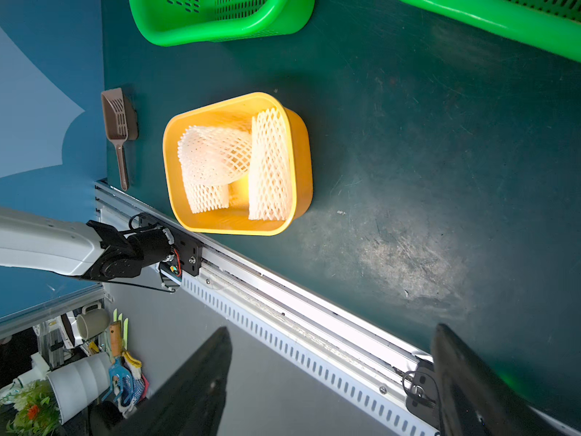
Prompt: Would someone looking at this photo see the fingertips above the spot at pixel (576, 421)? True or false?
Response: true

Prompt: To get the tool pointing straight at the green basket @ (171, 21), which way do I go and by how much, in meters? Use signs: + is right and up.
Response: [-0.219, +0.149]

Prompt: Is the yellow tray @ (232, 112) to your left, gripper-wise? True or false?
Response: true

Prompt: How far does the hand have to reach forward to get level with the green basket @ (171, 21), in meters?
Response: 0.345

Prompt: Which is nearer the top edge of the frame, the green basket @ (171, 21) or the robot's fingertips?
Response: the green basket @ (171, 21)

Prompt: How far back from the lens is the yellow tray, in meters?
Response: 0.342

